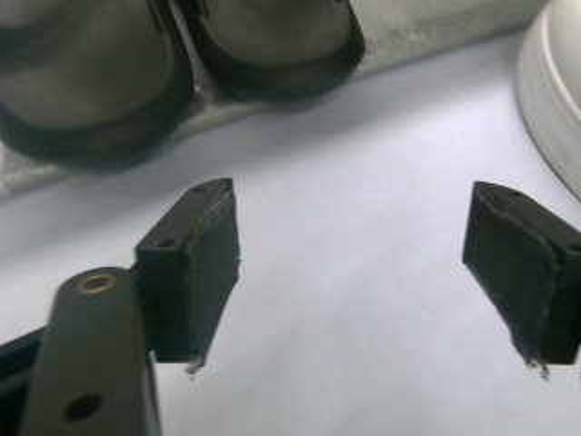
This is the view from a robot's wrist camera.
Q1. How far is the spot at pixel 115,109 from me, looking through this camera?
A1. 175 millimetres

Q2. Looking at this photo, what's the depth of the spot at pixel 503,229?
A2. 88 millimetres

Q3. What is the distance between the camera and the spot at pixel 373,175?
A3. 192 millimetres

Q4. Which object, the spot at pixel 213,108 or the spot at pixel 109,227, has more distance to the camera?
A4. the spot at pixel 213,108

Q5. Please tell me the depth of the spot at pixel 260,99 as seen from the camera.
A5. 193 millimetres

Q6. Distance, the spot at pixel 260,99 to the spot at pixel 39,140?
A6. 95 millimetres

Q7. Estimate depth: the spot at pixel 39,140.
A7. 171 millimetres

